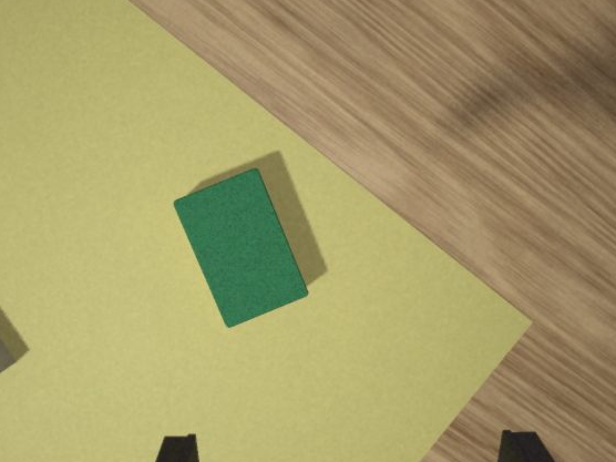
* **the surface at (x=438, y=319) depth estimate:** 13.2 inches
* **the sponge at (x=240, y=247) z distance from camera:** 11.6 inches
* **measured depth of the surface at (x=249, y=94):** 12.2 inches
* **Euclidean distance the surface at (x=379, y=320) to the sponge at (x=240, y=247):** 4.6 inches
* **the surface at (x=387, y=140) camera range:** 12.7 inches
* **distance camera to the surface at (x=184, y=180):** 12.2 inches
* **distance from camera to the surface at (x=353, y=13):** 12.3 inches
